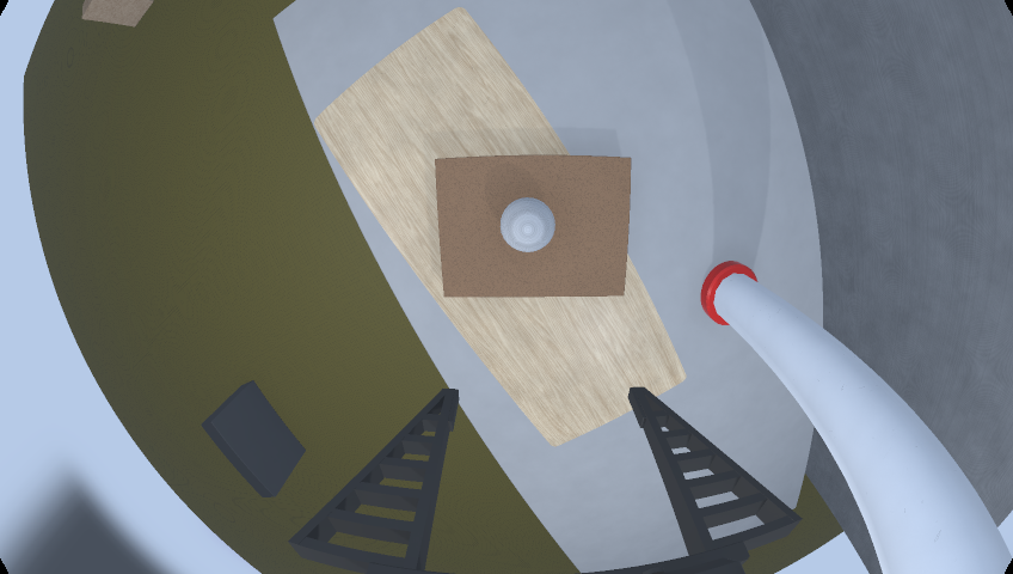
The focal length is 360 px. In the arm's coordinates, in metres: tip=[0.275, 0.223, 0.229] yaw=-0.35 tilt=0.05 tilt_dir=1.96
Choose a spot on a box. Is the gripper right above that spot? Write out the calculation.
Box: at (576, 242)
Spot straight below the gripper: (532, 251)
Gap right in the picture ≈ 0.050 m
Gap up in the picture ≈ 0.001 m
Picture right, in the arm's axes = (cos(yaw), sin(yaw)) = (cos(-0.35), sin(-0.35)) = (0.939, -0.343)
Picture up, in the arm's axes = (-sin(yaw), cos(yaw)) = (0.343, 0.939)
Move = gap right × picture right + gap up × picture up = 0.050 × (0.939, -0.343) + 0.001 × (0.343, 0.939) = (0.047, -0.016) m
Goal = tip + move = (0.275, 0.223) + (0.047, -0.016) = (0.322, 0.207) m
Length of the move = √(0.047² + (-0.016)²) = 0.050 m
Lined up (within 0.02 m)? 0.050 ≥ 0.02, so no
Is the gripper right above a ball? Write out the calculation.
Ball: at (527, 225)
Spot straight below the gripper: (532, 251)
Gap right in the picture ≈ -0.006 m
Gap up in the picture ≈ 0.029 m
Picture right, in the arm's axes = (cos(yaw), sin(yaw)) = (cos(-0.35), sin(-0.35)) = (0.939, -0.343)
Picture up, in the arm's axes = (-sin(yaw), cos(yaw)) = (0.343, 0.939)
Move = gap right × picture right + gap up × picture up = -0.006 × (0.939, -0.343) + 0.029 × (0.343, 0.939) = (0.004, 0.029) m
Goal = tip + move = (0.275, 0.223) + (0.004, 0.029) = (0.279, 0.252) m
Length of the move = √(0.004² + 0.029²) = 0.029 m
Lined up (within 0.02 m)? 0.029 ≥ 0.02, so no
